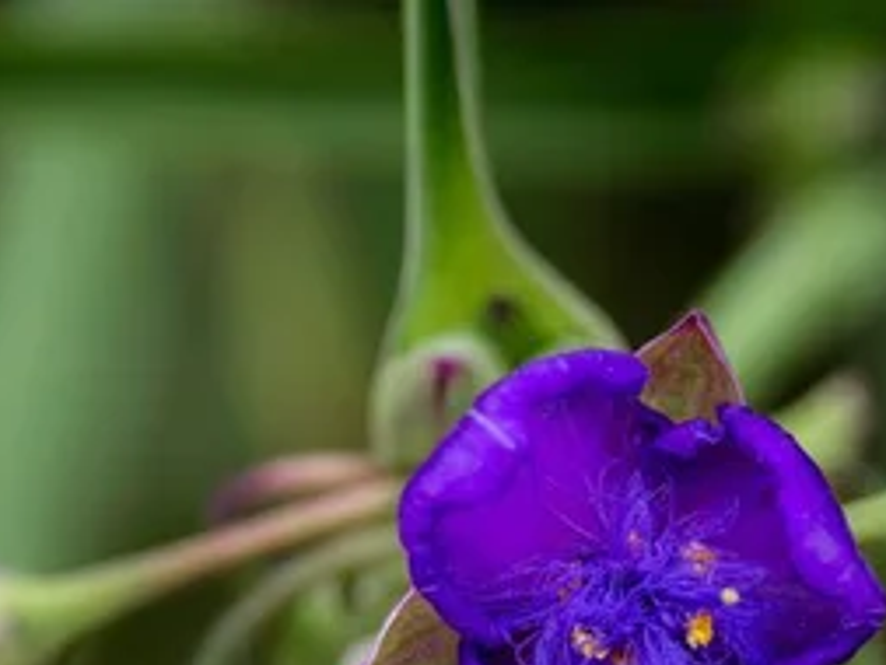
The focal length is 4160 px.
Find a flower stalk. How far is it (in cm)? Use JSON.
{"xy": [187, 561], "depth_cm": 16.5}
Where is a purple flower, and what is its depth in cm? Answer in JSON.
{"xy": [628, 586], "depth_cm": 15.6}
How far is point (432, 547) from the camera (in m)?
0.148
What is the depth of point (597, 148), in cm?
23.7
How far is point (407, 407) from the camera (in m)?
0.163
